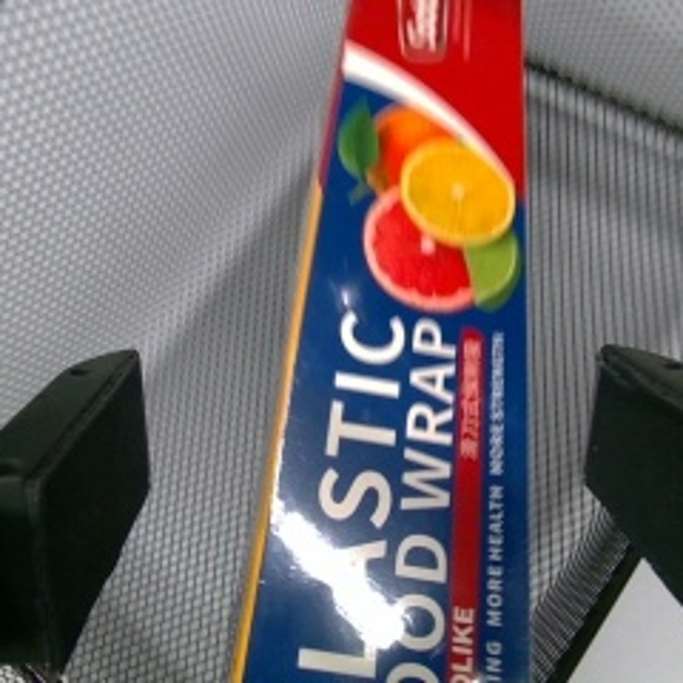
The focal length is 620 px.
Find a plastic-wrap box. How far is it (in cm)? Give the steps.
Position in the image: (396, 428)
Endpoints: (288, 341), (527, 341)
Size in the image = 527 - 288 = 239 px
True size ≈ 5.4 cm
Depth = focal length × true size / size in the image = 620 × 5.4 / 239 = 14.0 cm
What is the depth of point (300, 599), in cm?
11.7
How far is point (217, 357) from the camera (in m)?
0.247
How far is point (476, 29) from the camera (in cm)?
18.0
